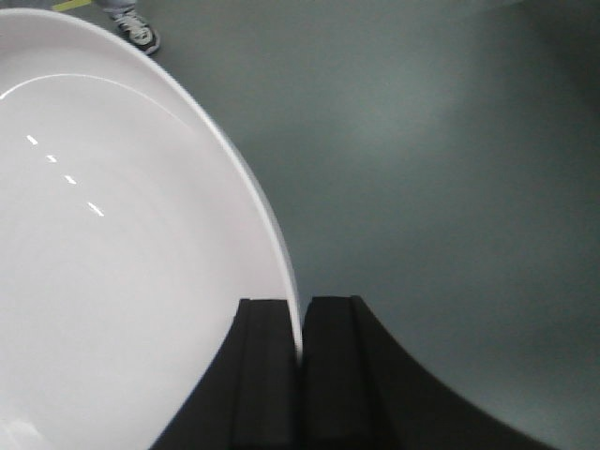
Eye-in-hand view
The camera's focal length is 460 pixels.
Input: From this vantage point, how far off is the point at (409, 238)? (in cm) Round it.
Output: Around 128 centimetres.
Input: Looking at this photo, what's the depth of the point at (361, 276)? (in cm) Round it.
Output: Around 123 centimetres.
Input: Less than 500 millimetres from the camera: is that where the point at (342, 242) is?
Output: No.
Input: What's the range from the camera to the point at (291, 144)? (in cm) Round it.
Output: Around 148 centimetres.
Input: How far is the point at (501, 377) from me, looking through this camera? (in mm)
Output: Around 1014 millimetres.
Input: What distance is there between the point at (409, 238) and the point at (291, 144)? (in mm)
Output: Around 477 millimetres.
